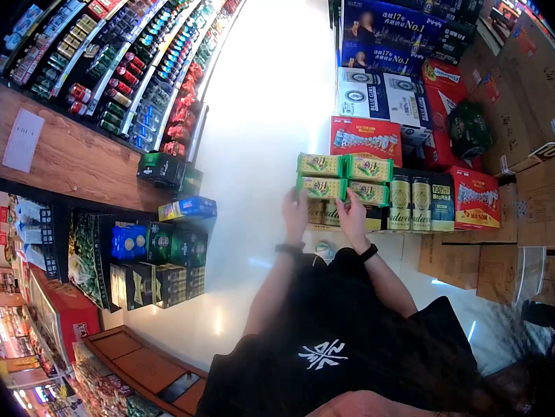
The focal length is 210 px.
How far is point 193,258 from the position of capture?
1.435 meters

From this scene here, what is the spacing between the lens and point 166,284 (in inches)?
45.23

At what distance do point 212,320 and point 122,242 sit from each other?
3.110 feet

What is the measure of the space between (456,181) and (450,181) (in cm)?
2.9

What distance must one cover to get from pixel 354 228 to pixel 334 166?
184mm

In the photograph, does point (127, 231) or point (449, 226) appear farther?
point (127, 231)

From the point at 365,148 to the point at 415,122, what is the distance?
271 millimetres

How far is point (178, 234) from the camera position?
1.418 m

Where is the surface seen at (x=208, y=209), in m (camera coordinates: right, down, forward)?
(-0.520, 0.010, 1.546)

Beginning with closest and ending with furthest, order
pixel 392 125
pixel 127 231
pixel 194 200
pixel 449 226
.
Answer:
pixel 449 226 < pixel 392 125 < pixel 127 231 < pixel 194 200

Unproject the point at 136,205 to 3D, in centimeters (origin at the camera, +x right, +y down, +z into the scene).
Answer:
(-105.1, -2.3, 134.4)

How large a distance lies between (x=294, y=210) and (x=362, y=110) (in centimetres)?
50.3

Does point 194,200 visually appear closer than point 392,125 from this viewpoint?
No

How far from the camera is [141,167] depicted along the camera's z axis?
1307 mm

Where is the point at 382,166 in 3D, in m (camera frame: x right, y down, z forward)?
(0.292, -0.118, 0.533)

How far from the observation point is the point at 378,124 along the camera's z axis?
2.318 feet

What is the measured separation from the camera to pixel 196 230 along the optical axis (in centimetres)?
145.9

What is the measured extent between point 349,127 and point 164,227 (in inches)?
51.15

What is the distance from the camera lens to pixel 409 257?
4.262 ft

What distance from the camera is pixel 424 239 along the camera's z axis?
1170 millimetres

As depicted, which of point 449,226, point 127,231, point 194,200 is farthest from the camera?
point 194,200

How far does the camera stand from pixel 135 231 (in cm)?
109.1
